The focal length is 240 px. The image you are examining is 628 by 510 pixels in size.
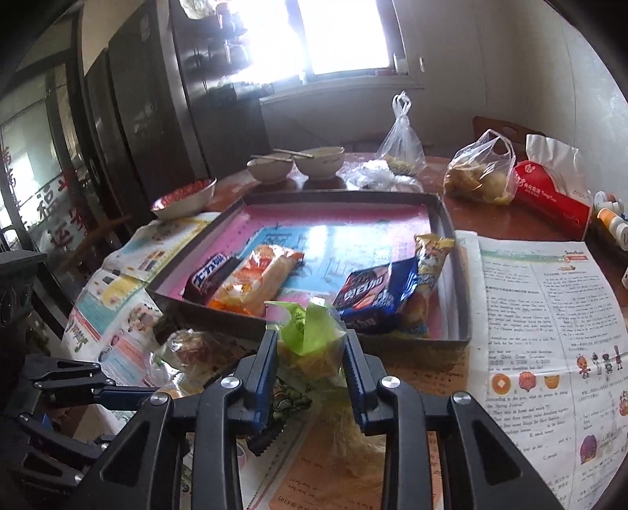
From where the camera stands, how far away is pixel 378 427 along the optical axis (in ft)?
0.21

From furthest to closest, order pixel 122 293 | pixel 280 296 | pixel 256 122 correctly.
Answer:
pixel 256 122 → pixel 122 293 → pixel 280 296

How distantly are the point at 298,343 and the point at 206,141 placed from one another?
1.07m

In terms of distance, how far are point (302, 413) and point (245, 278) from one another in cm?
12.6

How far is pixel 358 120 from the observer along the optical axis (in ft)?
3.59

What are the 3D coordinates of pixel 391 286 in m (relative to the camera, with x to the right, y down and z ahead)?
(0.050, 0.008, 0.146)

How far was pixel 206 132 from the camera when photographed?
0.84 meters

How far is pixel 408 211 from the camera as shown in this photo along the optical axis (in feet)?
0.96

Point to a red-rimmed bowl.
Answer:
(185, 200)

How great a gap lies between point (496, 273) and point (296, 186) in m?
0.41

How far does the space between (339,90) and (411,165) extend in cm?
96.2

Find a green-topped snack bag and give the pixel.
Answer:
[310,334]

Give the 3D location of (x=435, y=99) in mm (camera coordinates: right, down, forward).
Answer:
(631, -892, 867)

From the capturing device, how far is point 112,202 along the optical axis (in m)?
1.21

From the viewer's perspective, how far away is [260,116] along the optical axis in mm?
1167

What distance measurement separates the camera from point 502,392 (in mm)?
119

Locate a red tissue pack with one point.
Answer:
[550,196]

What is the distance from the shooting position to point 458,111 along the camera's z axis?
2.795 feet

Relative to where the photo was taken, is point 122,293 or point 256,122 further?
point 256,122

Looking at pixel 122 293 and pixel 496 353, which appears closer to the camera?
pixel 496 353
